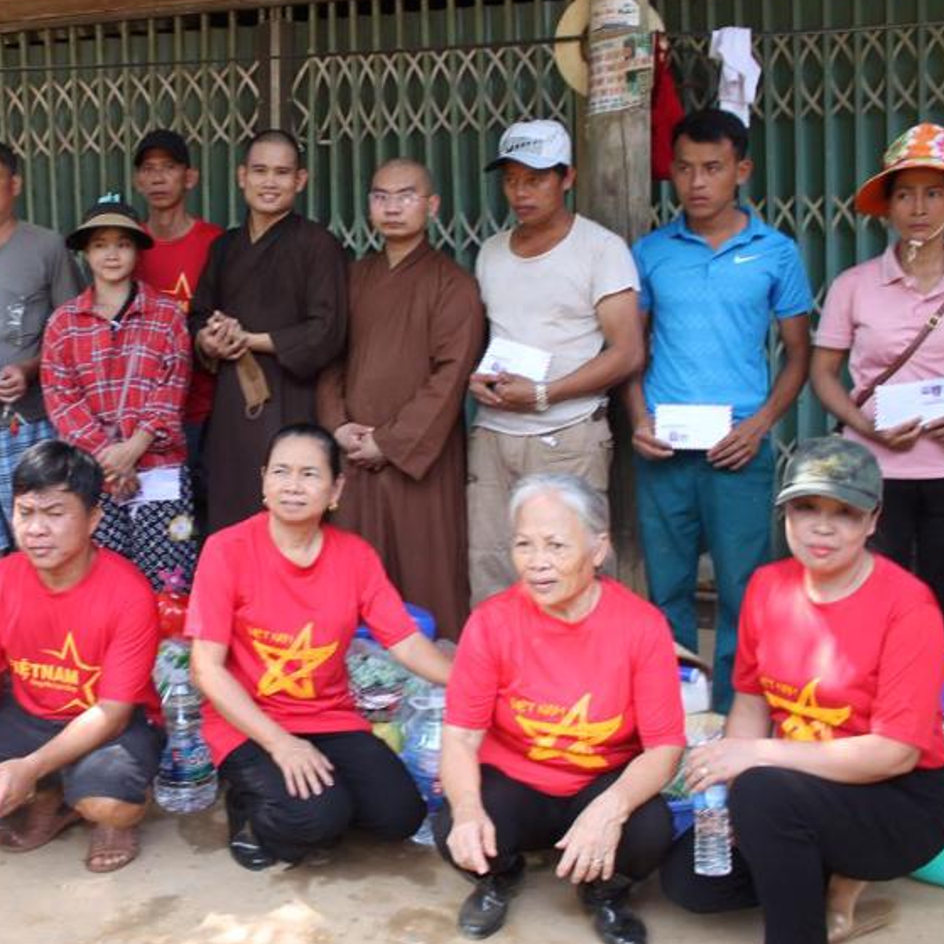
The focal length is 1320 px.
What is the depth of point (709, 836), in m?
2.758
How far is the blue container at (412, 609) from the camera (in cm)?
384.4
